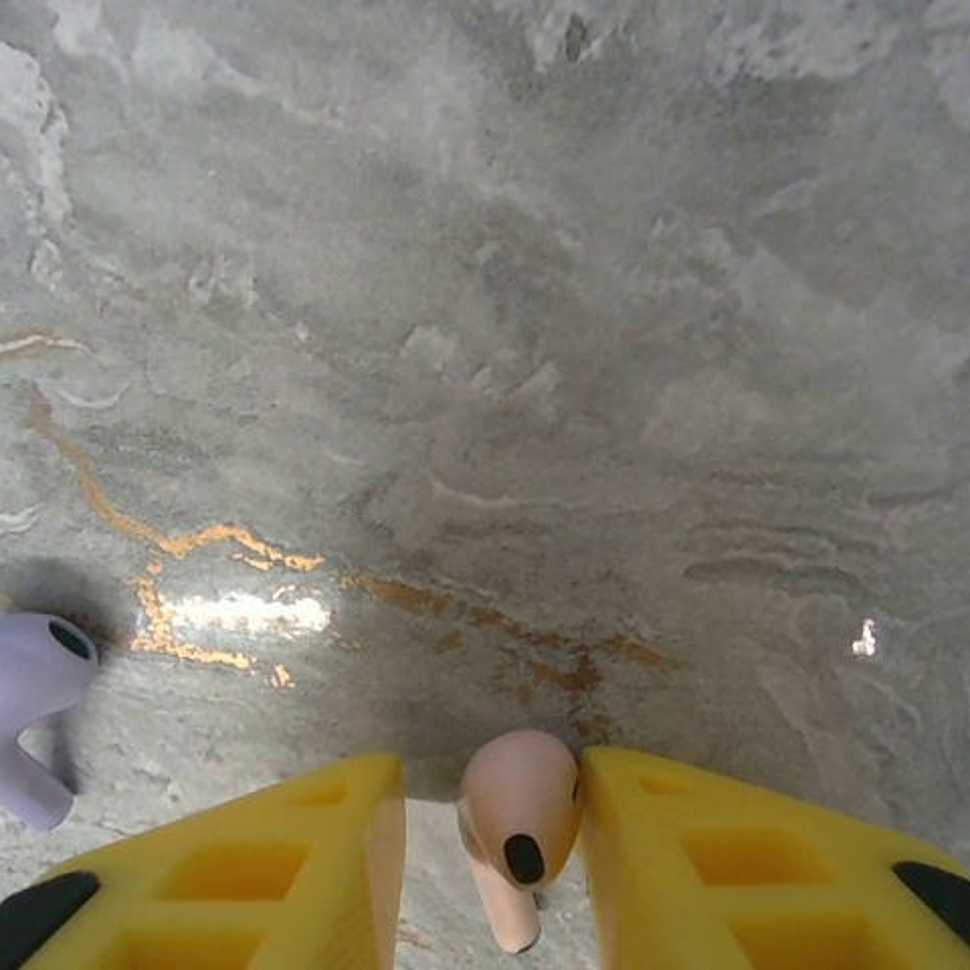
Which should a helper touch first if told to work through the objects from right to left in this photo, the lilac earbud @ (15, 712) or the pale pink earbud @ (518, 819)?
the pale pink earbud
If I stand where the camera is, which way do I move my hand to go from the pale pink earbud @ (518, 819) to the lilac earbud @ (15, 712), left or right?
left
